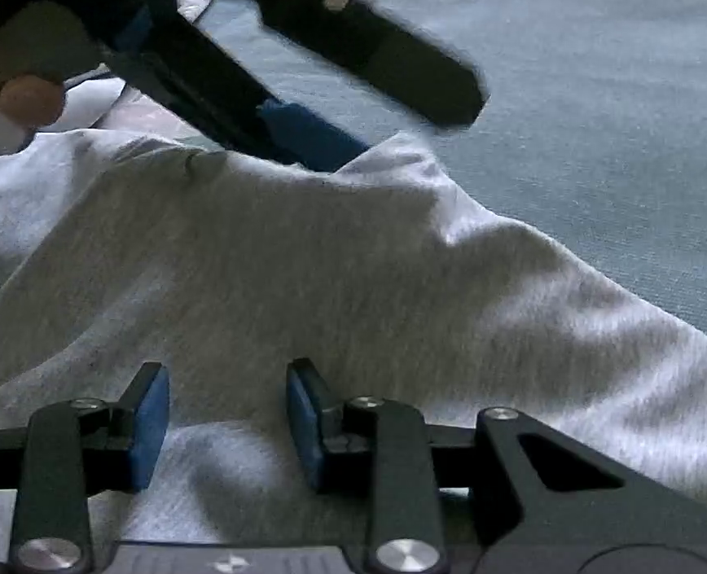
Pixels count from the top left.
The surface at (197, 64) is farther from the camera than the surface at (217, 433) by 1.6 inches.
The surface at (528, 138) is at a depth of 8.8 inches.
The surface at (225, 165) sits 7.7 inches from the camera.
